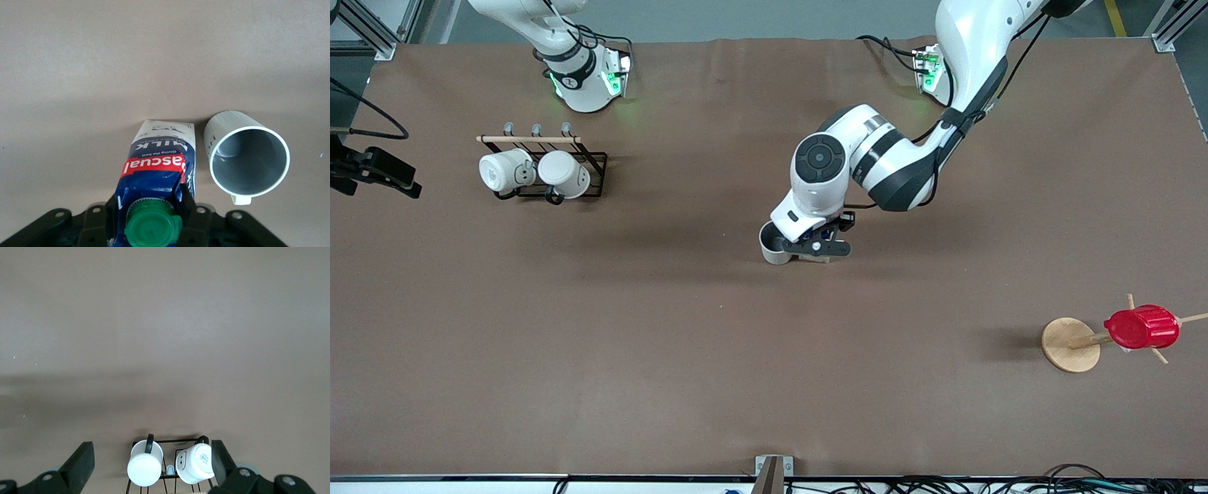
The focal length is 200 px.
Order the milk at x=160, y=160 and the spot at pixel x=308, y=135 by distance to the camera: which is closest? Return JSON.
=> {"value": "milk at x=160, y=160"}
From the camera's point of view, is the spot at pixel x=318, y=235 more than 19 centimetres away? Return JSON.
=> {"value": true}
Tell me how far into the scene the spot at pixel x=240, y=197 sits, measured from the camera. (Unit: cm) Return JSON.
=> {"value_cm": 22.2}
